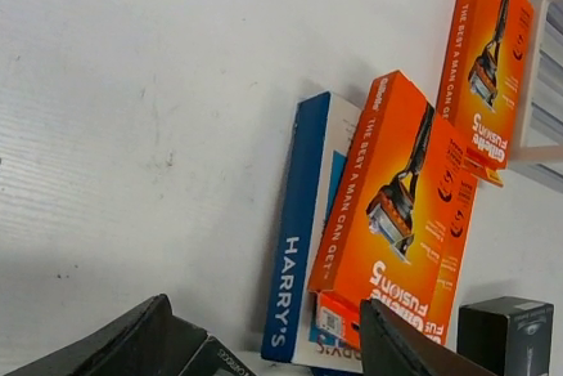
Horizontally, the orange pack at pixel (387, 223) is offset from the gripper to the right.
The left/right displacement of the blue-and-white pack at pixel (325, 119) relative to the tool tip is 3.0cm right.
The along-axis distance from the fingertips to the orange pack at pixel (387, 223) works out to 15.2cm.
The forward distance from the fingertips along the gripper's pointing direction to the blue-and-white pack at pixel (325, 119) is 20.5cm.
